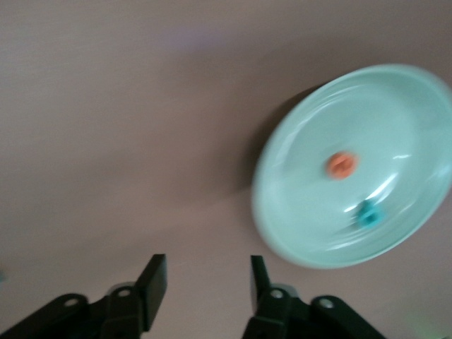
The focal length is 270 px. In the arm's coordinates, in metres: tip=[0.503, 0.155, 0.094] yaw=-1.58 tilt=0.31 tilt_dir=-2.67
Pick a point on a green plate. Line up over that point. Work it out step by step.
Green plate: at (383, 113)
Spot straight below the gripper: (199, 195)
Offset right in the image ≈ 0.169 m
Offset up in the image ≈ 0.071 m
Image right, in the arm's axes = (cos(yaw), sin(yaw)) = (cos(-1.58), sin(-1.58)) = (-0.009, -1.000)
Image up, in the arm's axes = (-sin(yaw), cos(yaw)) = (1.000, -0.009)
Move = offset right × image right + offset up × image up = 0.169 × (-0.009, -1.000) + 0.071 × (1.000, -0.009) = (0.069, -0.170) m
Target = tip + move = (0.503, 0.155) + (0.069, -0.170) = (0.572, -0.015) m
Distance to move = √(0.069² + (-0.170)²) = 0.183 m
Lined up already (within 0.02 m)? 0.183 ≥ 0.02, so no
